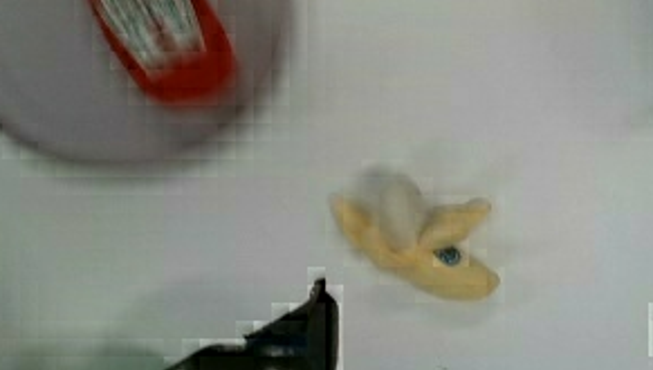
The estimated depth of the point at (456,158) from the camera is 52cm.
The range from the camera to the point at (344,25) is 52cm.
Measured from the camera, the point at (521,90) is 52cm away.
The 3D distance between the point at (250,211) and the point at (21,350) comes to 20cm.
